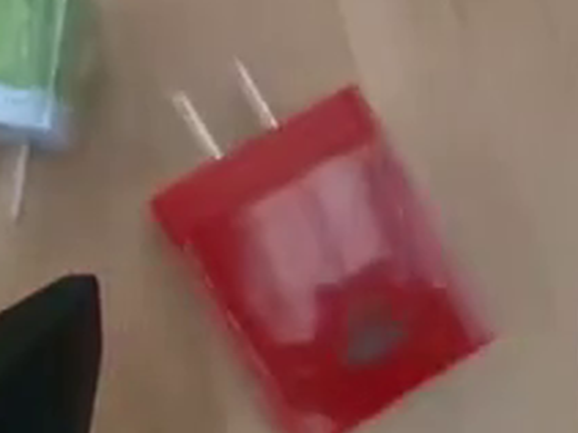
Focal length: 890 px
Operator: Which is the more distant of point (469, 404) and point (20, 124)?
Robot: point (469, 404)
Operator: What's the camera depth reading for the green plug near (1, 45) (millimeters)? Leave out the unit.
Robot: 155
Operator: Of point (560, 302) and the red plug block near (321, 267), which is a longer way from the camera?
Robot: point (560, 302)
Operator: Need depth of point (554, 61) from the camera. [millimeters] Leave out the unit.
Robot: 200
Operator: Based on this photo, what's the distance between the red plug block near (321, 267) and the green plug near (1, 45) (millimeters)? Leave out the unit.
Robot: 71
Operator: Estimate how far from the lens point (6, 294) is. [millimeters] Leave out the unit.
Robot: 181
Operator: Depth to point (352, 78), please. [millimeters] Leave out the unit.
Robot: 193
